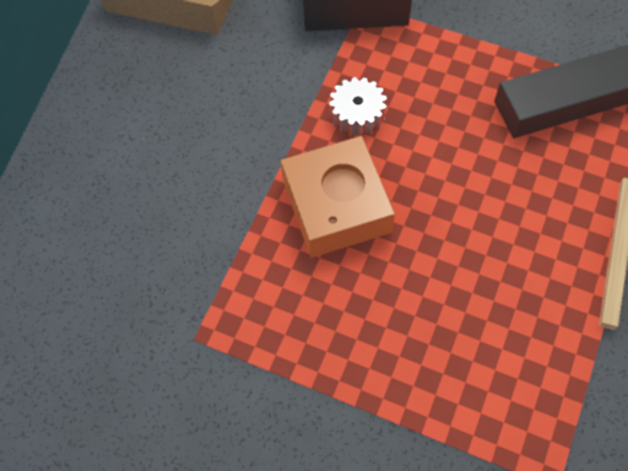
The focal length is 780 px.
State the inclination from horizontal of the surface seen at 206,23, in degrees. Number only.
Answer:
90
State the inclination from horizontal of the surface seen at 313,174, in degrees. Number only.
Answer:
0
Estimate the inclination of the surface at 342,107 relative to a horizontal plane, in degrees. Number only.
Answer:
2
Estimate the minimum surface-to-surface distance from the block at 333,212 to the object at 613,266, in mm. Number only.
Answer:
168
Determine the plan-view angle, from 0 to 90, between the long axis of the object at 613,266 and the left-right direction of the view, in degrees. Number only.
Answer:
74
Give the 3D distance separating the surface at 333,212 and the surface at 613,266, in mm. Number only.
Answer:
219
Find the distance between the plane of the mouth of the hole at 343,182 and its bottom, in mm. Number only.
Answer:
9
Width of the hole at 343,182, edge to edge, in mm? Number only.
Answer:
34
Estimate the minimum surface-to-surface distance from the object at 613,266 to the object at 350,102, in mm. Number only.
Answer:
201
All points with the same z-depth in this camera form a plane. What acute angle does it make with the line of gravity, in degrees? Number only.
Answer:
65
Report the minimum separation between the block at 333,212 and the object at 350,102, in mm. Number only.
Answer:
19
